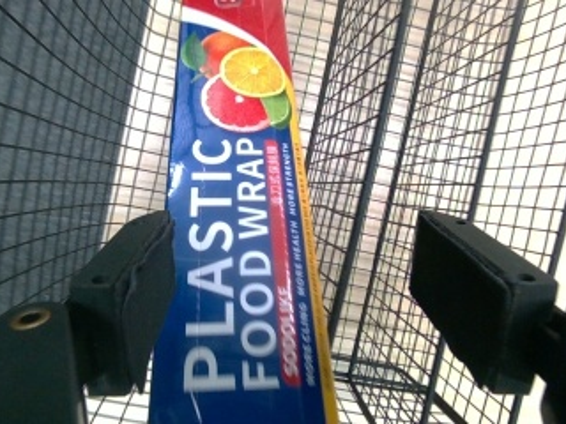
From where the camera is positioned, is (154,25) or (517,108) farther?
(517,108)

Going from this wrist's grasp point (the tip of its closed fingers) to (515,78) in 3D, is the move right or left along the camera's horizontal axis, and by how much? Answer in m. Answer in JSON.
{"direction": "right", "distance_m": 0.193}

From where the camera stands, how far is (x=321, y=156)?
1.031 ft

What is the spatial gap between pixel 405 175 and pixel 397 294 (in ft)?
0.326

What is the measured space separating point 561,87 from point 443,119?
108 millimetres

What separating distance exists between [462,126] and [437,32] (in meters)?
0.079

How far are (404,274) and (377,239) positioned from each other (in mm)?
39

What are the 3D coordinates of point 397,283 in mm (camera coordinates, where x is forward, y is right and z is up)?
(333, 96, -61)

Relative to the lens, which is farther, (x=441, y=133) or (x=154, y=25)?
(x=441, y=133)

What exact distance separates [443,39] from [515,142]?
0.107 meters

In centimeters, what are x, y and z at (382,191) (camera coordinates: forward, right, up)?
(32.5, 8.2, 1.7)

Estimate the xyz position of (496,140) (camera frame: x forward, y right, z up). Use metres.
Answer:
(0.338, 0.180, 0.061)

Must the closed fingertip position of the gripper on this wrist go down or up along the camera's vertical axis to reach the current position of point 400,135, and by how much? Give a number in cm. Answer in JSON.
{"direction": "up", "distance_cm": 7.1}

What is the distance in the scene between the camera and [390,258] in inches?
13.00

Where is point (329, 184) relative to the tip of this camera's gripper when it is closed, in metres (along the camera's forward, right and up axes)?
(0.203, 0.036, 0.030)

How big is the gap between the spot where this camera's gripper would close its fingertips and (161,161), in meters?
0.212

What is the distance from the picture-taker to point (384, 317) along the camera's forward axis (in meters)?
0.333

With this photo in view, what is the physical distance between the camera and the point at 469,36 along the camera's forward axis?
12.89 inches

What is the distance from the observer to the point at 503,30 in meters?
0.327

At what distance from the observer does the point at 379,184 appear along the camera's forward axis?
32.4 cm

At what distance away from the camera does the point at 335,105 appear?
0.311m

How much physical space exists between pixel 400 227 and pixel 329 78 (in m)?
0.135

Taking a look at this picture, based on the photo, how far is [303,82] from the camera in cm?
30.8

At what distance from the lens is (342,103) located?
311mm
